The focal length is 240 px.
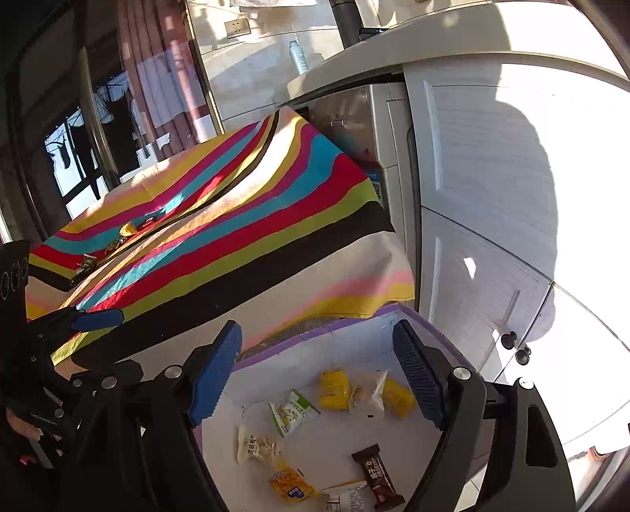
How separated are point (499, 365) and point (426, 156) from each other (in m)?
0.38

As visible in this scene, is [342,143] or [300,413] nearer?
[300,413]

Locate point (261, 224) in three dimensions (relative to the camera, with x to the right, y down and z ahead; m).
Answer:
(-0.079, -0.053, 0.340)

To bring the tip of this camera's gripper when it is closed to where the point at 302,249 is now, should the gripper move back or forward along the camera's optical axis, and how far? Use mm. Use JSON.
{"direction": "forward", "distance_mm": 141}

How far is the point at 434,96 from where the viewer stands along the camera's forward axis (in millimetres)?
244

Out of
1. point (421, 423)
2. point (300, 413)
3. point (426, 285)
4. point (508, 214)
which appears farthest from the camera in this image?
point (426, 285)

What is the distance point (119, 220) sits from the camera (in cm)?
59.0

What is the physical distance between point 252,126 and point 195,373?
2.505 ft

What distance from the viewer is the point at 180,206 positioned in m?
0.61

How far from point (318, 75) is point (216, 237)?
15.77 inches

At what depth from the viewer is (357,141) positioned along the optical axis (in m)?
0.35

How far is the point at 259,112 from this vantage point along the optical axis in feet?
2.49

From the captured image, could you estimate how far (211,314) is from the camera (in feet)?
0.80

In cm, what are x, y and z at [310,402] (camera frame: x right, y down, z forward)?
(-0.9, 21.6, 32.6)

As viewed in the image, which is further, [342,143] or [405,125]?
[342,143]

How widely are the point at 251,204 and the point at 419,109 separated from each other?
33.2 cm

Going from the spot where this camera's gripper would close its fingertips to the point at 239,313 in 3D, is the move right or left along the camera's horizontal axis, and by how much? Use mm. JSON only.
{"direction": "left", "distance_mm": 87}

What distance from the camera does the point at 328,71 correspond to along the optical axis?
37.3 cm

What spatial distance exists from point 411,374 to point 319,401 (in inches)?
10.43

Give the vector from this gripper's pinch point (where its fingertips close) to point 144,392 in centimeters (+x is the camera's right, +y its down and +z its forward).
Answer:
(-6.3, 1.1, -6.8)

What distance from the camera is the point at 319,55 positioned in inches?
27.79

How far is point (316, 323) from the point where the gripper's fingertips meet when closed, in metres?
0.19

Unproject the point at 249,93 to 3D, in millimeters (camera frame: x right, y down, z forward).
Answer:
(-246, -616, 707)

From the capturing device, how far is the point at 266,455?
25.3 cm

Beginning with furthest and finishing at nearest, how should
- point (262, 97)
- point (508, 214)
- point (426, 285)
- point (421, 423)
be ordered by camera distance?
point (262, 97) → point (426, 285) → point (421, 423) → point (508, 214)

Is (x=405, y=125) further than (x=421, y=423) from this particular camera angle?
Yes
